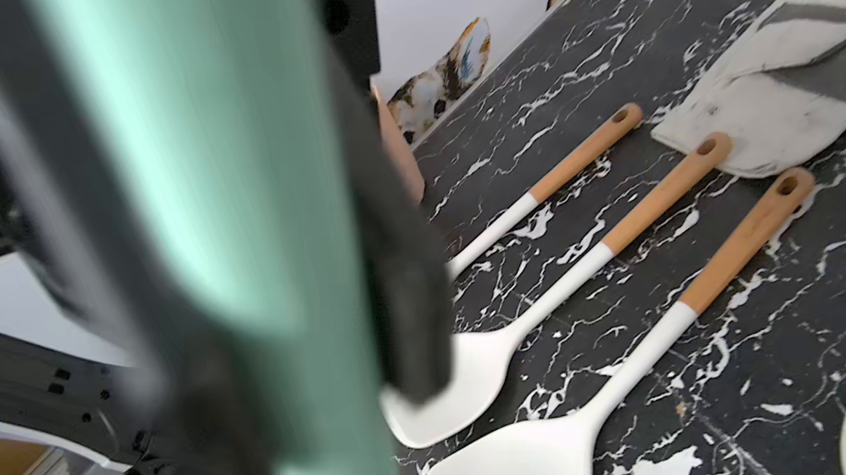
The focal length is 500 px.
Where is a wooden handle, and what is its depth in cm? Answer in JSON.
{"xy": [790, 188], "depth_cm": 36.2}
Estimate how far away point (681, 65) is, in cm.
48.7
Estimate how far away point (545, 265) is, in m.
0.45
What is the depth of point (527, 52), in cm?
63.7
